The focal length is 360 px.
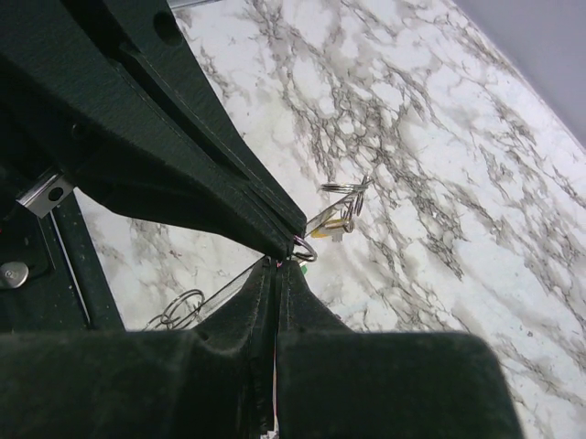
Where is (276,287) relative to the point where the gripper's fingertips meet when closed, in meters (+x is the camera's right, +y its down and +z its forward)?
(0.000, 0.001, -0.039)

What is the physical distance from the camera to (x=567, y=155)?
0.560 meters

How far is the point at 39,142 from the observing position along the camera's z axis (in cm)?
10.9

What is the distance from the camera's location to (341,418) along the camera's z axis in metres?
0.028

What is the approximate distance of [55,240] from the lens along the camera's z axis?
0.395 m

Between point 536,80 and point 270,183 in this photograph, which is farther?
point 536,80

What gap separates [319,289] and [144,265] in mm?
200

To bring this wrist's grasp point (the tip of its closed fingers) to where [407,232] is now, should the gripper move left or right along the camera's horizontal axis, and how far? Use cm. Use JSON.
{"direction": "right", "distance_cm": 15.1}

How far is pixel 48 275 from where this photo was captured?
380mm

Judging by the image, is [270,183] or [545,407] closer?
[270,183]

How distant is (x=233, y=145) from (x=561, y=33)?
2.175 ft

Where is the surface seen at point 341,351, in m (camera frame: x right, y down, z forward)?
(0.004, 0.011, 0.032)

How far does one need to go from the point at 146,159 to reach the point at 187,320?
12.50 inches

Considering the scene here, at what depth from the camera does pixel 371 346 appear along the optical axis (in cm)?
3.2

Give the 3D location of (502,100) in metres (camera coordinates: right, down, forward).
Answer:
(0.339, -0.201, 0.583)

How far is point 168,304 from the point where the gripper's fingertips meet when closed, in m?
0.283

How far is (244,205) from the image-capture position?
0.118 metres

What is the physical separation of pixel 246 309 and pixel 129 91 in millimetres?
67

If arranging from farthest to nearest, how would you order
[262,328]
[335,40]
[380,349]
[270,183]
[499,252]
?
[335,40]
[499,252]
[270,183]
[262,328]
[380,349]

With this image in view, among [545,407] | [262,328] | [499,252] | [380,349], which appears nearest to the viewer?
[380,349]

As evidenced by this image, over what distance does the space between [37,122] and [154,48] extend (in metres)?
0.042

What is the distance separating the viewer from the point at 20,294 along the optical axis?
368mm

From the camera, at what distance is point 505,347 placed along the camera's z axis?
1.399ft

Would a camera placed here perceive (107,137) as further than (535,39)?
No

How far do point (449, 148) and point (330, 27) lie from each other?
0.276 meters

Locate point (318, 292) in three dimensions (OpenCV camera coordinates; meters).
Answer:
(0.026, 0.081, 0.418)

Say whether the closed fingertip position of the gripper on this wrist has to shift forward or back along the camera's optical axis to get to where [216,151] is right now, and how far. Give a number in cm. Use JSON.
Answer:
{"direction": "back", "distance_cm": 3.4}
